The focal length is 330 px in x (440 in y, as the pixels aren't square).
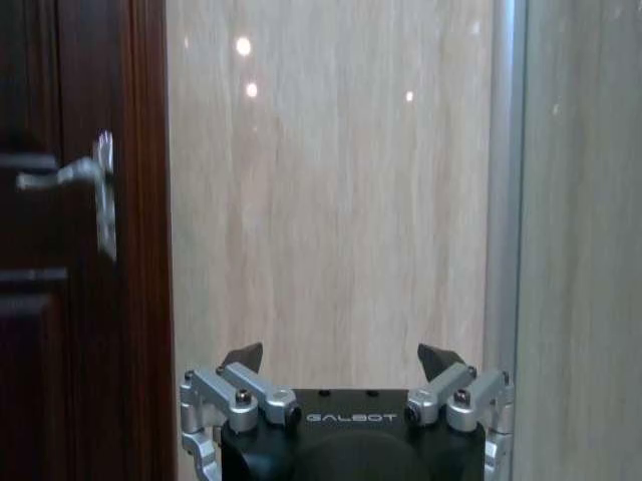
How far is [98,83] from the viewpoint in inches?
21.54

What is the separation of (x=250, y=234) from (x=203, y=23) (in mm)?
283

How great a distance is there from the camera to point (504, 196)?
0.609 m

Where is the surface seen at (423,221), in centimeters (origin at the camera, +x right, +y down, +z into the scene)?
(18.9, -3.7, 60.9)

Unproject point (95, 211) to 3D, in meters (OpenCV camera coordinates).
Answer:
(-0.387, -0.046, 0.555)

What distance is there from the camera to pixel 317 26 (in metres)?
0.577

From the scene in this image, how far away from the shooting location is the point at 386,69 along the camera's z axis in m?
0.588

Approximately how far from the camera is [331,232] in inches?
23.58

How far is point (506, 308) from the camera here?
624mm

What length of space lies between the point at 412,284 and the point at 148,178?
0.489m

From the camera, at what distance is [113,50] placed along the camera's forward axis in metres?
0.544

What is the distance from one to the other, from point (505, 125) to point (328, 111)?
0.329 m

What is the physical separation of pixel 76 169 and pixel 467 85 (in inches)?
27.39

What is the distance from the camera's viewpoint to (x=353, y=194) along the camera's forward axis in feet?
1.958

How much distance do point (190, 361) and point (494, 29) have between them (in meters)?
0.686

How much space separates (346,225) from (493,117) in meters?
0.313

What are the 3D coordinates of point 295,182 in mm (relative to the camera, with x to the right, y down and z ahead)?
(-48, -88, 587)

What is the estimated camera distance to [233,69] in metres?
0.566
